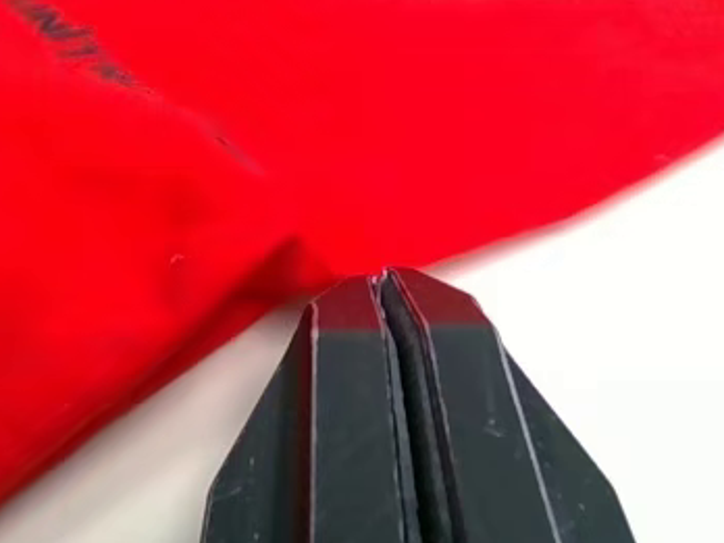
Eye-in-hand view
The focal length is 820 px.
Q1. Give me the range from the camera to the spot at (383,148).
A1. Approx. 12cm

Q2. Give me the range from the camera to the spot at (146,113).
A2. Approx. 11cm

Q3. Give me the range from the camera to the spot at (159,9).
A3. Approx. 13cm

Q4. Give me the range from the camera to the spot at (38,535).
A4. Approx. 8cm

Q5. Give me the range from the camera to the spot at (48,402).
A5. Approx. 8cm

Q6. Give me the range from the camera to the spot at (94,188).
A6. Approx. 10cm

